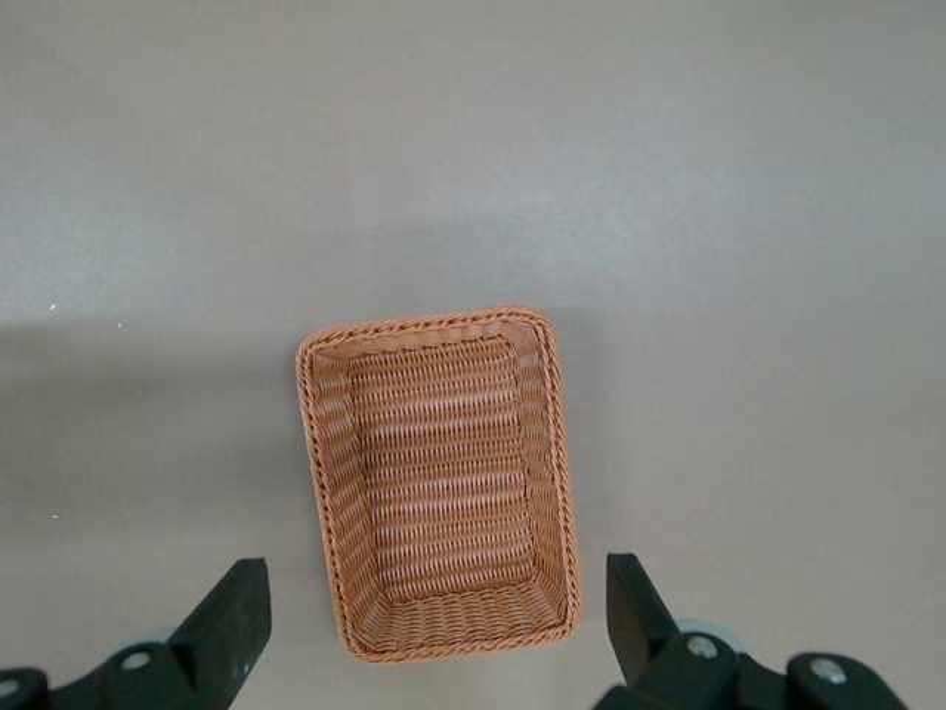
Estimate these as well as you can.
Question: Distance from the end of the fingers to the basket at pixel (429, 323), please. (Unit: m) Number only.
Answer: 0.376

